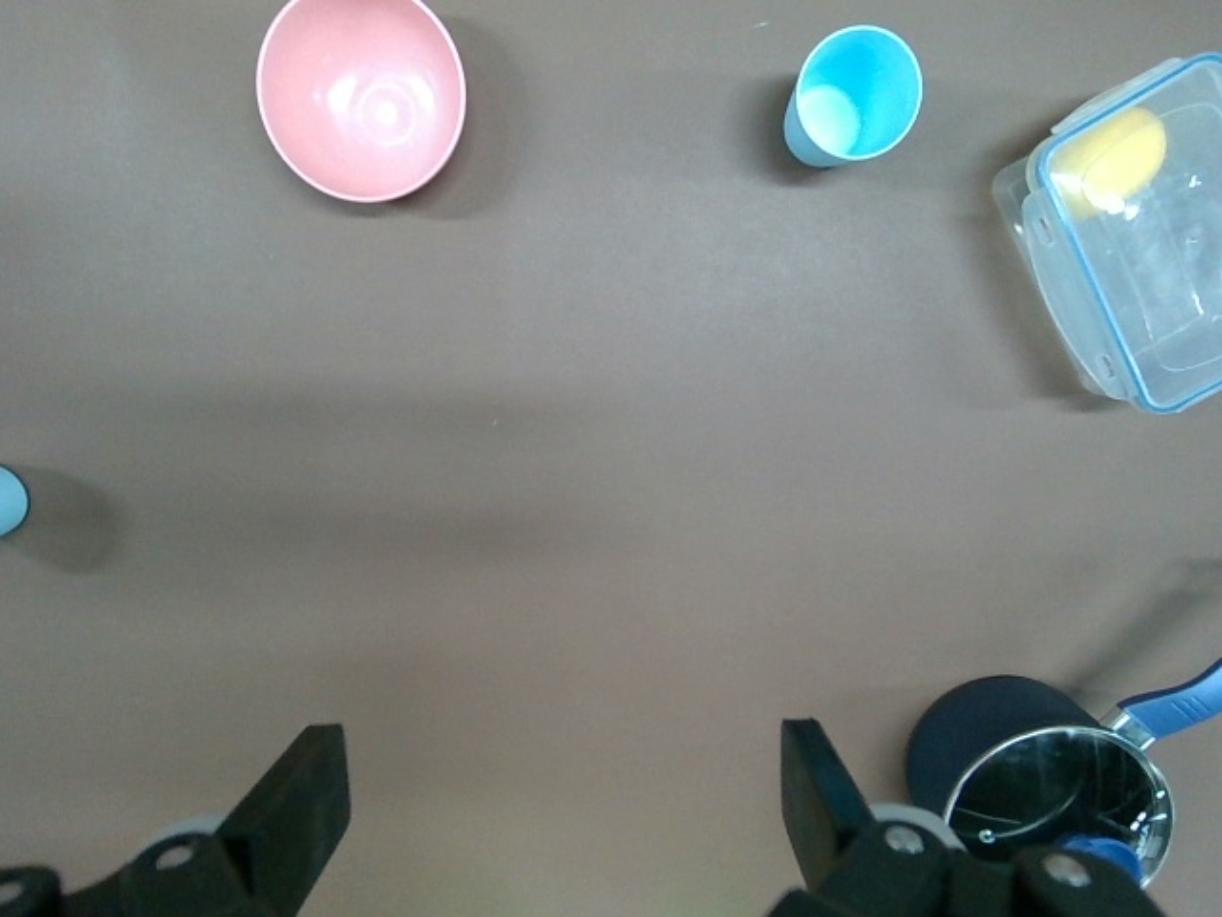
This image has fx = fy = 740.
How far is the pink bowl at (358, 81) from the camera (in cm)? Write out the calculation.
Real size ≈ 13.2 cm
Edge pixels: (258, 101), (464, 101)
Apparent size = 464 - 258 = 206 px
Depth = focal length * real size / apparent size = 740 * 13.2 / 206 = 47.4 cm
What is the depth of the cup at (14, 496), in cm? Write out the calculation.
Real size ≈ 4.1 cm
Edge pixels: (14, 474), (14, 528)
Apparent size = 528 - 474 = 54 px
Depth = focal length * real size / apparent size = 740 * 4.1 / 54 = 56.2 cm
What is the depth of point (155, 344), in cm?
55.4
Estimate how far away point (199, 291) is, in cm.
54.6
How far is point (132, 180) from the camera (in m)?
0.53
